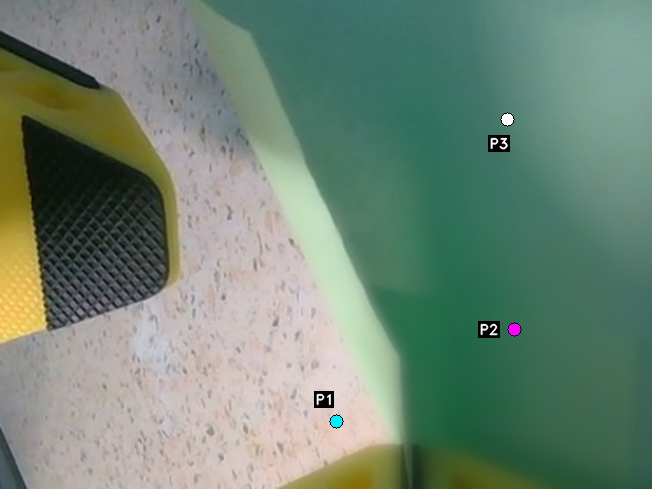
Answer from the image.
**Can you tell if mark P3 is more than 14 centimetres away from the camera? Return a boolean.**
False

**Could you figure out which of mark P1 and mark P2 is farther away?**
Mark P1

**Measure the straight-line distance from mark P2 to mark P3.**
3.0 centimetres

